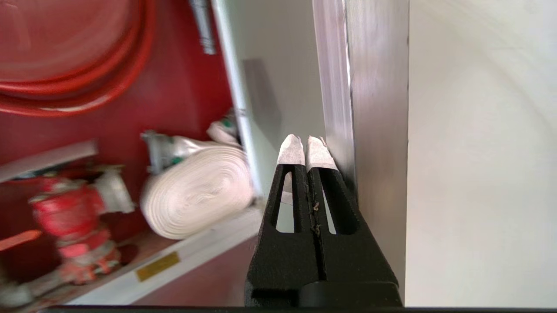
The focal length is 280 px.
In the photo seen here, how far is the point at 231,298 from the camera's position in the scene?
798mm

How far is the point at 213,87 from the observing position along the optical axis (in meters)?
0.784

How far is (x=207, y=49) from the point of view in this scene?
685 millimetres

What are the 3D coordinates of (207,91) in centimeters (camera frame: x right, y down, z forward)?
(-19.9, -18.4, 77.8)

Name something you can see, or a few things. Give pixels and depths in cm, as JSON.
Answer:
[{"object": "card", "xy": [48, 158], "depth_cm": 53.0}]

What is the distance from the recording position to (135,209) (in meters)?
0.721

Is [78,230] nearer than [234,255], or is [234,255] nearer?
[78,230]

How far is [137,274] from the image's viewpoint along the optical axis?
61.6 centimetres

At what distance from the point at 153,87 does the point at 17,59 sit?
27.3 centimetres

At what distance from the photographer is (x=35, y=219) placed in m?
0.614

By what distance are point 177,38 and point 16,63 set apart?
0.334 metres

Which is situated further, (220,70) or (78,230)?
(220,70)

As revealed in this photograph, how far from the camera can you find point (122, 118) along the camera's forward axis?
0.674 meters

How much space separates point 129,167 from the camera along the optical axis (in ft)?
2.318

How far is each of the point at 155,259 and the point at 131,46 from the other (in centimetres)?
45.3

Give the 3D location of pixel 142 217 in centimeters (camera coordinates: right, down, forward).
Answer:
(-35.9, 15.6, 73.7)

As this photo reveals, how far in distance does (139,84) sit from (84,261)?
41.2 centimetres
